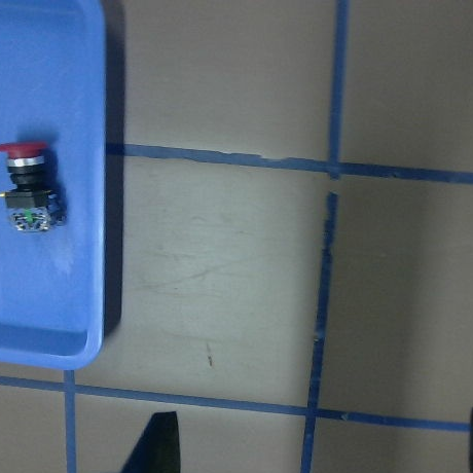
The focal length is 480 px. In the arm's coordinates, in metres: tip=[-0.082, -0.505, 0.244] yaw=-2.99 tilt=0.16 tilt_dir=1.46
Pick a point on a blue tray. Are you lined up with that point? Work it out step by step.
Blue tray: at (28, 74)
Spot straight below the gripper: (310, 241)
Error right in the picture: about -0.221 m
Error up in the picture: about 0.136 m
Picture right, in the arm's axes = (cos(yaw), sin(yaw)) = (cos(-2.99), sin(-2.99)) = (-0.989, -0.151)
Picture up, in the arm's axes = (-sin(yaw), cos(yaw)) = (0.151, -0.989)
Move = error right * picture right + error up * picture up = -0.221 * (-0.989, -0.151) + 0.136 * (0.151, -0.989) = (0.239, -0.101) m
New position = tip + move = (-0.082, -0.505) + (0.239, -0.101) = (0.157, -0.606) m
Distance to move = sqrt(0.239^2 + (-0.101)^2) = 0.259 m
Lined up (within 0.02 m)? 0.259 >= 0.02, so no
